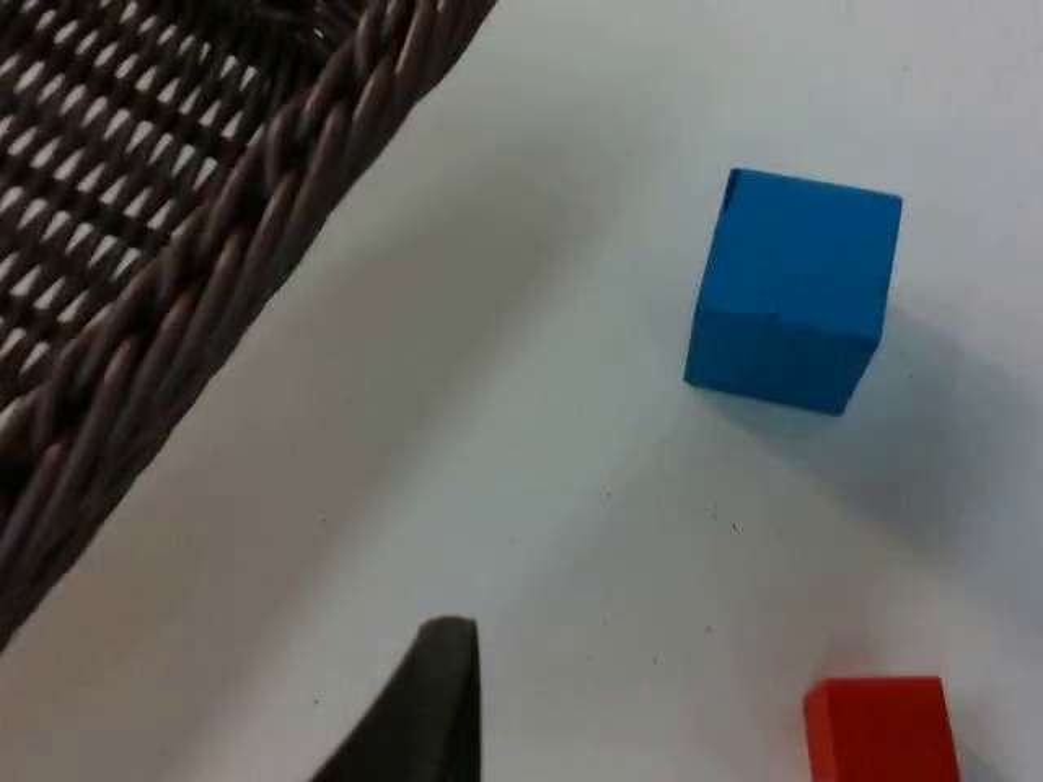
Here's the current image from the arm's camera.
from the camera's view, the small blue block at [791, 308] is, relative to the basket at [266, 96], on the right.
In this shot, the vertical image direction of the basket at [266, 96] with respect to the red cube at [874, 729] is up.
Taking the basket at [266, 96] as reference, the red cube at [874, 729] appears on the right side in the photo.
Considering only the image's vertical axis, the way the red cube at [874, 729] lies from the small blue block at [791, 308] is down.
